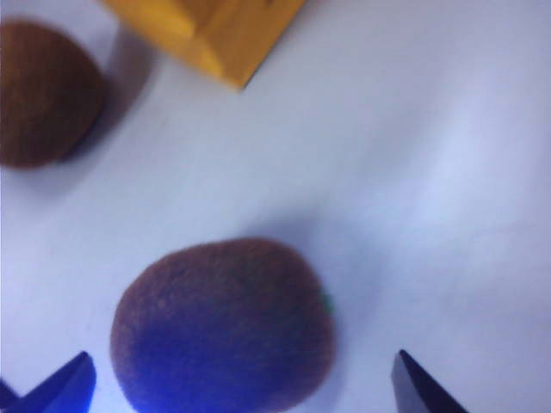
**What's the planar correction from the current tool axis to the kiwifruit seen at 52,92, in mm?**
93 millimeters to the left / 34 millimeters up

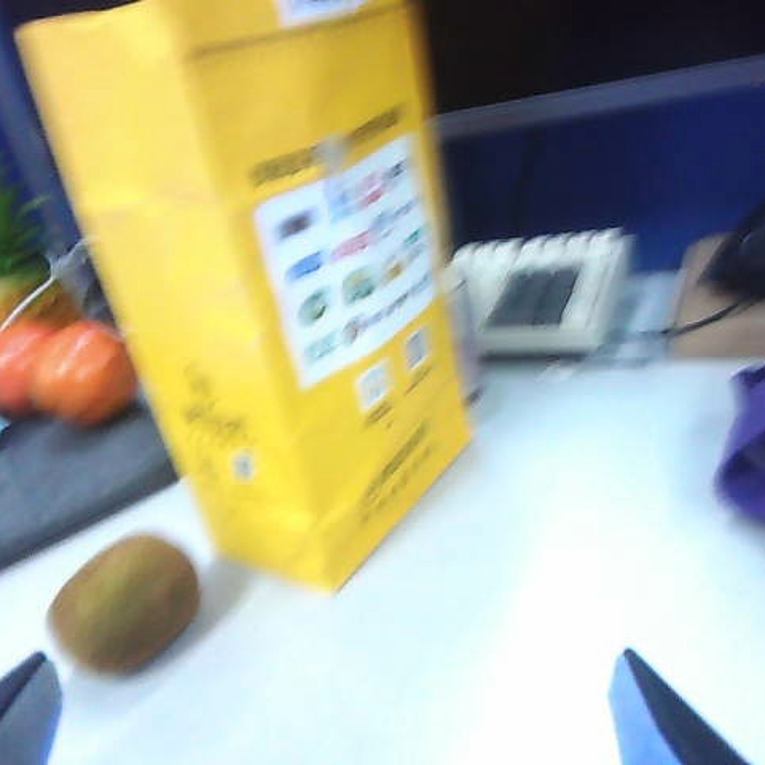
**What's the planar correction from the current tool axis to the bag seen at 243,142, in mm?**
58 millimeters to the left / 13 millimeters up

